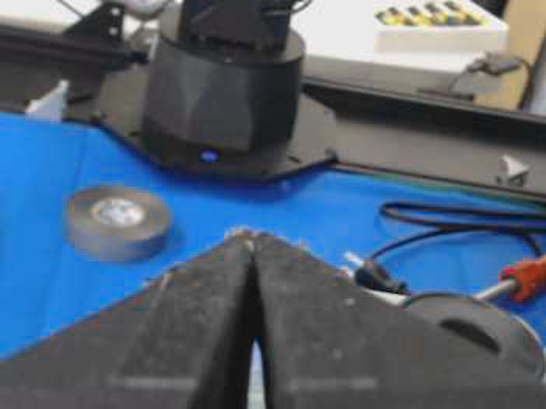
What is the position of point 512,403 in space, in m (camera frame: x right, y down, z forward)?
(0.020, 0.017, 0.086)

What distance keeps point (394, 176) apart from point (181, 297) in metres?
0.675

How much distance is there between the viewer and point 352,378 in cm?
9.3

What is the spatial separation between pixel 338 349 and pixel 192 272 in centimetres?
3.5

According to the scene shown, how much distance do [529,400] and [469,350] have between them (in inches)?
0.54

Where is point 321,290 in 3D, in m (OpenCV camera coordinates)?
(0.006, 0.010, 0.123)

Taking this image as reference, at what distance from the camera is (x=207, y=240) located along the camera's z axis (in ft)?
2.255

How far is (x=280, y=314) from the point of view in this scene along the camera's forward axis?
0.373ft

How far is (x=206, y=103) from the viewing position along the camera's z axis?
2.451 feet

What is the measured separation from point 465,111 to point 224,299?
2.647 feet

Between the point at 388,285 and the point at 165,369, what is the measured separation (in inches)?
21.29

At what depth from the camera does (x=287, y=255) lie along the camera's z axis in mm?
142

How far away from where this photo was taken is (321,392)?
8.9 centimetres

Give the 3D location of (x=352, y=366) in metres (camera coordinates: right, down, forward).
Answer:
(0.008, 0.015, 0.096)

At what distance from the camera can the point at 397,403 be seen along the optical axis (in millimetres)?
87

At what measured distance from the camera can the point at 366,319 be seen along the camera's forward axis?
11.1cm

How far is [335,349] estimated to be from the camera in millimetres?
101
